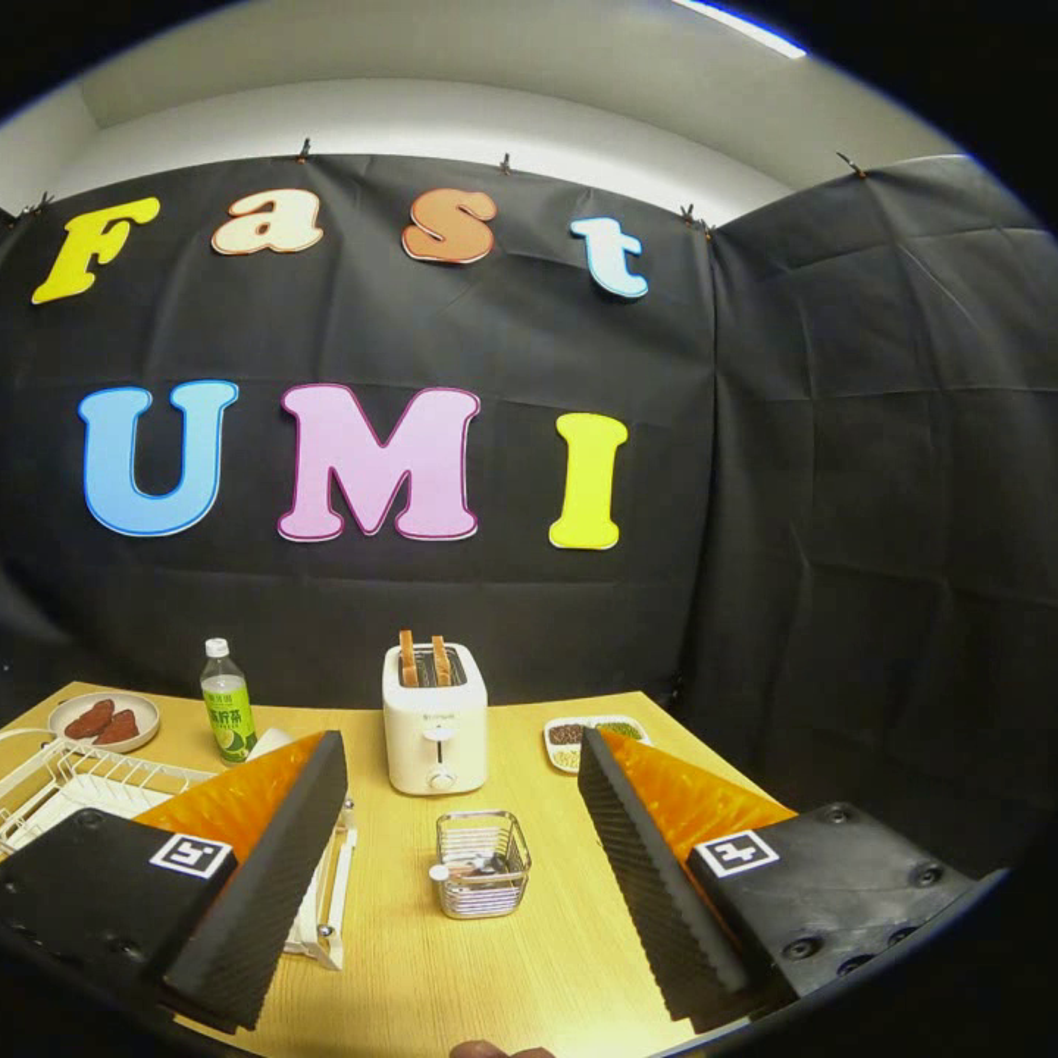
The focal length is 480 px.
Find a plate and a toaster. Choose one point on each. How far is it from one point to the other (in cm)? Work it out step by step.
Plate: at (135, 741), depth ~ 49.7 cm
Toaster: at (434, 717), depth ~ 49.2 cm
Difference across the image ~ 44.0 cm
Depth difference = 49.7 - 49.2 = 0.5 cm
Total distance = sqrt(difference across the image**2 + depth difference**2) = sqrt(44.0**2 + 0.5**2) = 44.0 cm
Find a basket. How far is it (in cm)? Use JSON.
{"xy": [482, 864], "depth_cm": 36.0}
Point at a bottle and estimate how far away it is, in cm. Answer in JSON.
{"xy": [228, 700], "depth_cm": 50.5}
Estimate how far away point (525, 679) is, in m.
0.92
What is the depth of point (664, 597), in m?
1.00
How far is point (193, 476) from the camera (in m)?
0.70
